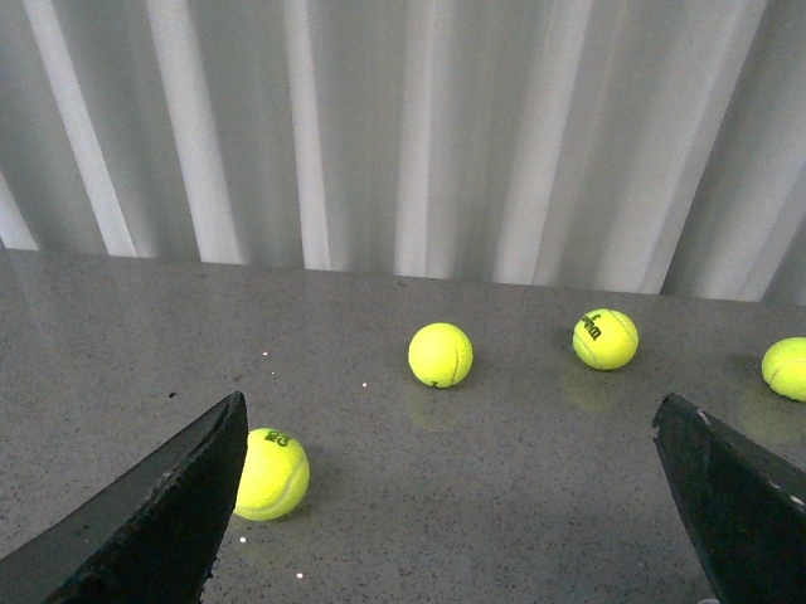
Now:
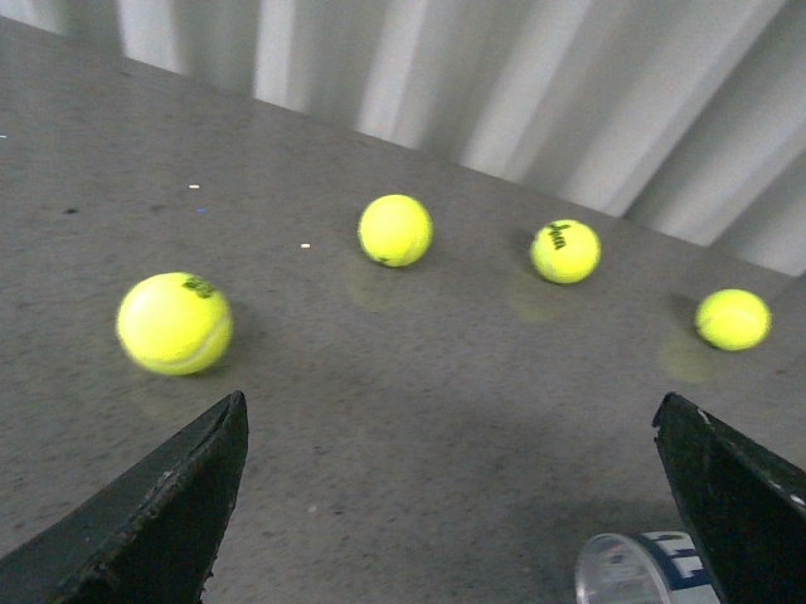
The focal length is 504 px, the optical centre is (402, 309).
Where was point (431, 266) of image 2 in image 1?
[480, 379]
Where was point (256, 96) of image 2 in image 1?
[306, 267]
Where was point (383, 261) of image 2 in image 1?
[435, 384]
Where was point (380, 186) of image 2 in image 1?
[423, 318]
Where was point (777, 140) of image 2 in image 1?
[785, 190]
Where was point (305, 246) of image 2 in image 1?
[365, 384]
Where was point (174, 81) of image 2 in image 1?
[240, 271]
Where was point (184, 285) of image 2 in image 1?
[265, 438]
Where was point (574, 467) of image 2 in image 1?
[664, 552]
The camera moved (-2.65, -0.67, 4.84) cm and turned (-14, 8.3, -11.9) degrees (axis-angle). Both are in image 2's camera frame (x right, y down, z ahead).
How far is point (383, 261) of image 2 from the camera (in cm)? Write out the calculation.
Match in image 1: (435, 384)
Lens distortion: small
Without the rotation = (435, 384) rotated by (14, -8.3, 11.9) degrees = (359, 258)
Disparity in x = 359 - 383 = -24 px
Pixels from centre = 359 - 402 = -43 px
Depth = (focal length × move right - pixels from centre × move ahead) / disparity = (504 × (-2.65) - (-43) × 4.84) / (-24) = (-1335.6 - (-208.12)) / (-24) = -1127.48 / (-24) = 47.0 cm
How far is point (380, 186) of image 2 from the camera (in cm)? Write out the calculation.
Match in image 1: (423, 318)
Lens distortion: small
Without the rotation = (423, 318) rotated by (14, -8.3, 11.9) degrees = (360, 190)
Disparity in x = 360 - 380 = -20 px
Pixels from centre = 360 - 402 = -42 px
Depth = (focal length × move right - pixels from centre × move ahead) / disparity = (504 × (-2.65) - (-42) × 4.84) / (-20) = (-1335.6 - (-203.28)) / (-20) = -1132.32 / (-20) = 56.6 cm
